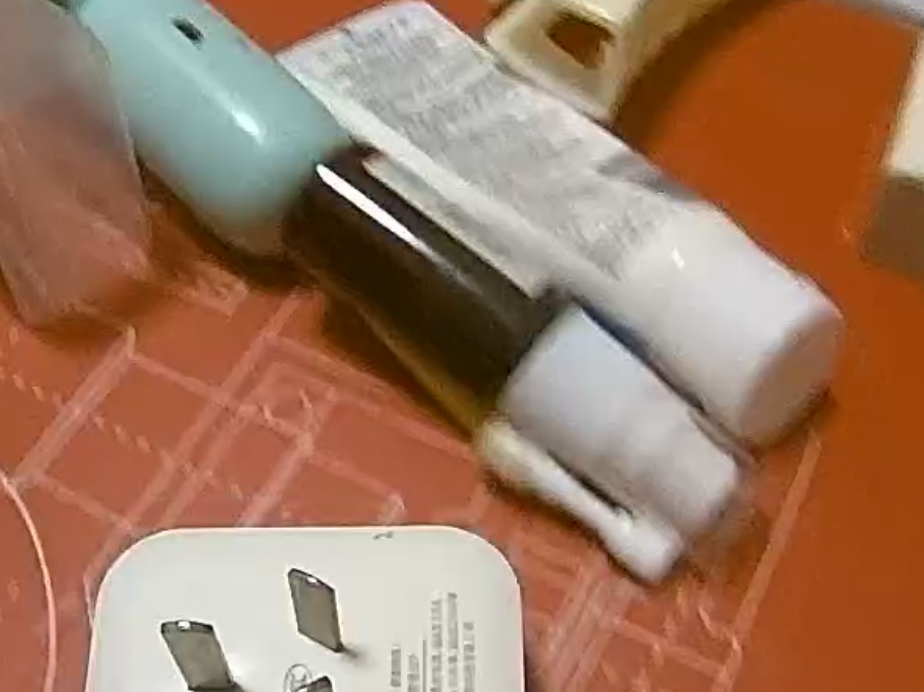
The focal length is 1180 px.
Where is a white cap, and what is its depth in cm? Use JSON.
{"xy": [581, 389], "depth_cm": 17.6}
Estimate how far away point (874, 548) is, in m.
0.180
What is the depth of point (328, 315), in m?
0.217
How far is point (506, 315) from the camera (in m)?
0.179
